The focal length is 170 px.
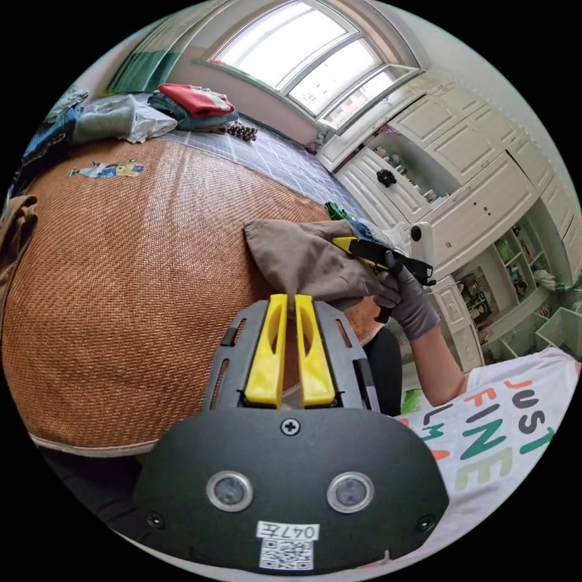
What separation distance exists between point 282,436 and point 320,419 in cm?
1.4

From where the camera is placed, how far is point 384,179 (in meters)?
1.518

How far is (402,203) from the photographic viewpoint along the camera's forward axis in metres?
1.522

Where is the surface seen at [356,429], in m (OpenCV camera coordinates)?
(0.021, 0.045, 0.045)

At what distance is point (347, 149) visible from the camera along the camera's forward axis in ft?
5.929

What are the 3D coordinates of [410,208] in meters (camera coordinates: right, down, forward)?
(1.278, -0.951, 1.447)

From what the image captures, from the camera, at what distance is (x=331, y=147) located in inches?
77.77

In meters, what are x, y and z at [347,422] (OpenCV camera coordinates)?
(0.019, 0.043, 0.047)

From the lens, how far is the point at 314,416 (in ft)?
0.163

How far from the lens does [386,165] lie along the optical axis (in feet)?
4.920

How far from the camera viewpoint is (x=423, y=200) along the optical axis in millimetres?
1282

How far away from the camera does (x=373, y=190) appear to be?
1.805 metres

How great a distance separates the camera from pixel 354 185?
6.711 feet
